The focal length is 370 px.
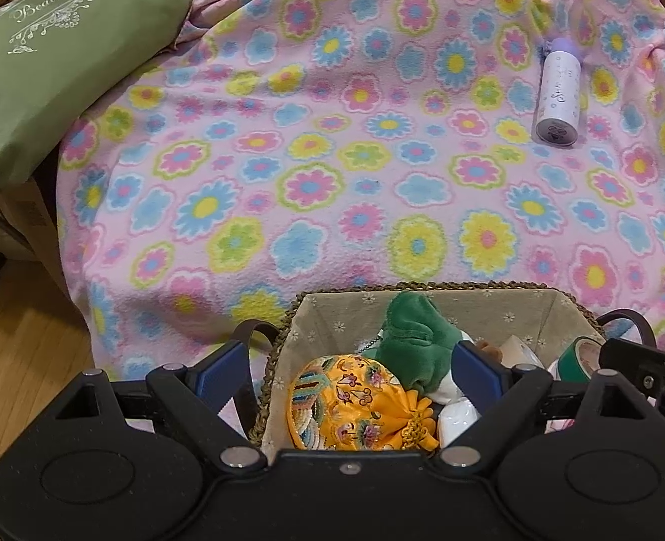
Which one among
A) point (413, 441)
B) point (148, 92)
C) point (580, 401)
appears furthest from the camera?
point (148, 92)

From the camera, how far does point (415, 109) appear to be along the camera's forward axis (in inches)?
19.55

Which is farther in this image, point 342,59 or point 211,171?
point 342,59

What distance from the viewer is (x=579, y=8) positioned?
394 millimetres

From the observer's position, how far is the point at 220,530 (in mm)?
44

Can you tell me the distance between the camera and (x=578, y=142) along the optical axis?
42.9cm

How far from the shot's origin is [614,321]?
0.260 meters

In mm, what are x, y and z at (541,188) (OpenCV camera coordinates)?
(231, -90, 360)

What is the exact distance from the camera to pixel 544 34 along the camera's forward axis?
0.442 metres

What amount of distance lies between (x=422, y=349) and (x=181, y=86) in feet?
1.633

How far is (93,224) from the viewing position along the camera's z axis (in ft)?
1.167

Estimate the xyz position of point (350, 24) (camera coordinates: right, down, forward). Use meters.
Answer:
(0.023, -0.371, 0.476)

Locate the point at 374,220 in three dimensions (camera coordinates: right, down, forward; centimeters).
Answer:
(3.6, -4.3, 32.0)

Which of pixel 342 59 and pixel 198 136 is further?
pixel 342 59

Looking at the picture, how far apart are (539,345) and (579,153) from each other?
11.96 inches

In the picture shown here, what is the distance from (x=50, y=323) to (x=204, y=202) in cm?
101.0

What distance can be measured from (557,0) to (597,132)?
9.36 inches

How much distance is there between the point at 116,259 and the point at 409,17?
501mm

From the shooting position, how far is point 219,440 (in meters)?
0.066

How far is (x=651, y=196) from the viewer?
0.337m

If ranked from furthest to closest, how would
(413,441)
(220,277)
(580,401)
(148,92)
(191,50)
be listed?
(191,50) → (148,92) → (220,277) → (413,441) → (580,401)

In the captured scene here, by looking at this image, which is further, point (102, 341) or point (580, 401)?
point (102, 341)

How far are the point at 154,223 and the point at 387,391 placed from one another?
0.284 meters
